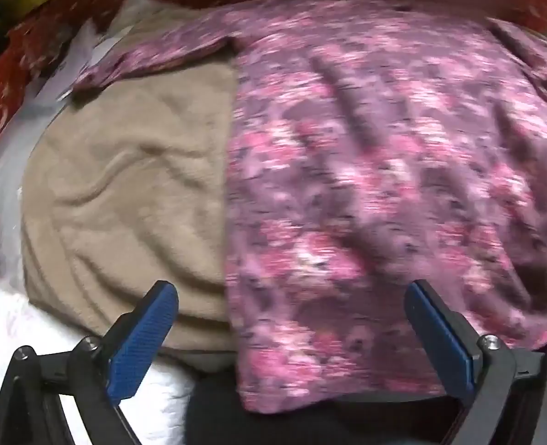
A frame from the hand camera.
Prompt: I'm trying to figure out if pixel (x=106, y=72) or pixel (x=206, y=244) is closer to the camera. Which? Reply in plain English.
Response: Going with pixel (x=206, y=244).

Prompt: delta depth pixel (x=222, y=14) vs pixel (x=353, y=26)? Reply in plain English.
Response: Looks like 5.6 cm.

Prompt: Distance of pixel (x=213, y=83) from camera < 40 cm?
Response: Yes

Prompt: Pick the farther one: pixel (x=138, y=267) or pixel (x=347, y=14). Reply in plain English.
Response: Pixel (x=347, y=14) is further.

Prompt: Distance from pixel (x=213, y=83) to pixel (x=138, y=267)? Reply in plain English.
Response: Around 20.4 cm, point to point.

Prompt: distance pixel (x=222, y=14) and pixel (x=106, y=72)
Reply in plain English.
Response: My estimate is 20.2 cm.

